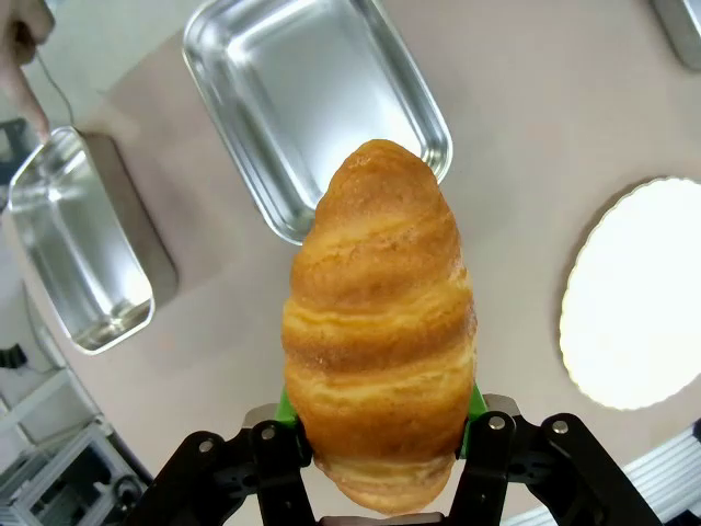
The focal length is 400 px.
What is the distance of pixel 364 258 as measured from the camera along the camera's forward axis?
9.7 centimetres

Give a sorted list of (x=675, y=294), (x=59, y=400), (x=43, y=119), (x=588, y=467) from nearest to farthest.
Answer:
(x=588, y=467) → (x=43, y=119) → (x=675, y=294) → (x=59, y=400)

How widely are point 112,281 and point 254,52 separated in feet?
0.83

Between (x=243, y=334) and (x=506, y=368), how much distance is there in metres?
0.23

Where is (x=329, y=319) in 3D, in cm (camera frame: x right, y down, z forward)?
(-0.6, 1.3, 10.1)

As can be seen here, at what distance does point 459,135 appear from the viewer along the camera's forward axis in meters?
0.28

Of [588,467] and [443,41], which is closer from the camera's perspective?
[588,467]

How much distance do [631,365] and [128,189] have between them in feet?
1.56

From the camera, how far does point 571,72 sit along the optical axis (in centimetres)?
24.9

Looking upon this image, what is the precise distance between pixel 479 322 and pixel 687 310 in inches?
8.52

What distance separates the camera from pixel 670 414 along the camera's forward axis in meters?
0.32

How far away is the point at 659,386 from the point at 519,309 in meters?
0.19

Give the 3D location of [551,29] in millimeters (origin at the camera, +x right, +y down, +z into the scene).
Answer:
(155, -185, 240)

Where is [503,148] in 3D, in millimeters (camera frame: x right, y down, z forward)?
(114, -90, 274)

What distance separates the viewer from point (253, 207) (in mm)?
308

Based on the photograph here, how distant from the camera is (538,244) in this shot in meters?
0.29

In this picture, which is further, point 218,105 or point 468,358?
point 218,105

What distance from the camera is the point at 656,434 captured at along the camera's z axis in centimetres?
32.9

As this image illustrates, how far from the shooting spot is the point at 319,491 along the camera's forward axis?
38.4cm

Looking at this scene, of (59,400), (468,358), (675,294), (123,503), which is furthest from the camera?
(59,400)

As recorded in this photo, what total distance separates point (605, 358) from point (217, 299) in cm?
34.9

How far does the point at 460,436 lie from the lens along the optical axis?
10.6cm
